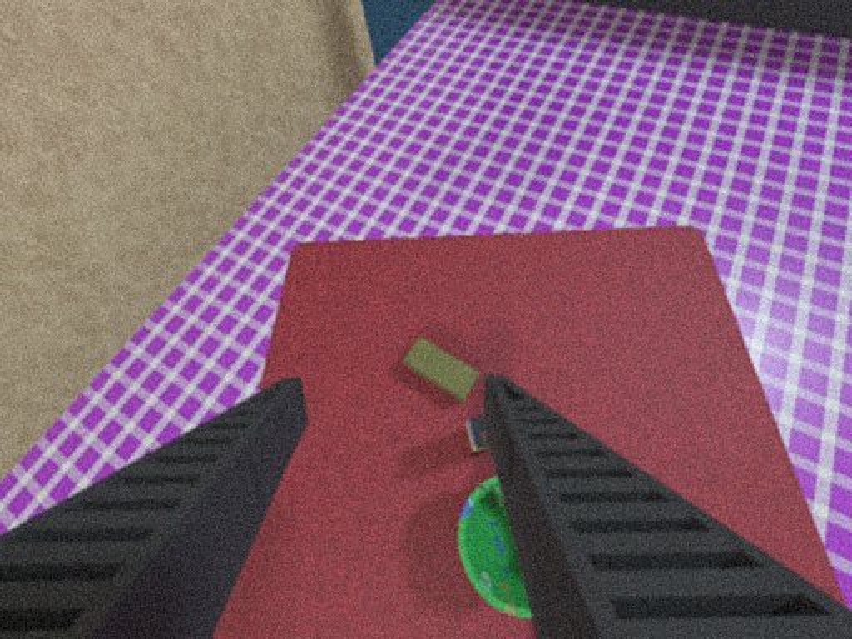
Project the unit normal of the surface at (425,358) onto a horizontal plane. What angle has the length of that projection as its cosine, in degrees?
90

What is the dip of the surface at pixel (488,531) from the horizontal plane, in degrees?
0

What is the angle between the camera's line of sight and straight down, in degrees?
24

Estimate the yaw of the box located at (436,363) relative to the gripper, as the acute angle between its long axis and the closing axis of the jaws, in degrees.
34

